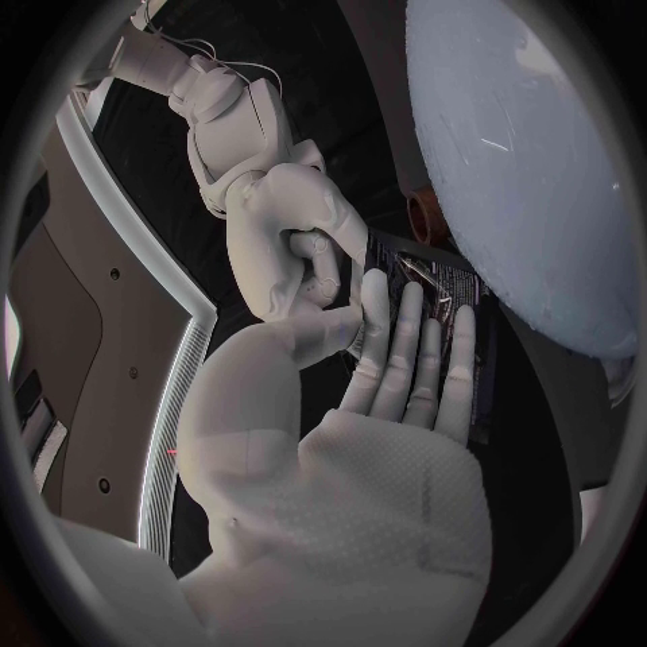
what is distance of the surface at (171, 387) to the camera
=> About 101.6 cm
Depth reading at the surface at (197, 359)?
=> About 126.6 cm
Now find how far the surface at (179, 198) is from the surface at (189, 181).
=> About 14.6 cm
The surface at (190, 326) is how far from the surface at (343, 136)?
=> About 153.9 cm
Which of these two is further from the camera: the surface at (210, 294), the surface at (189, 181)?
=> The surface at (210, 294)
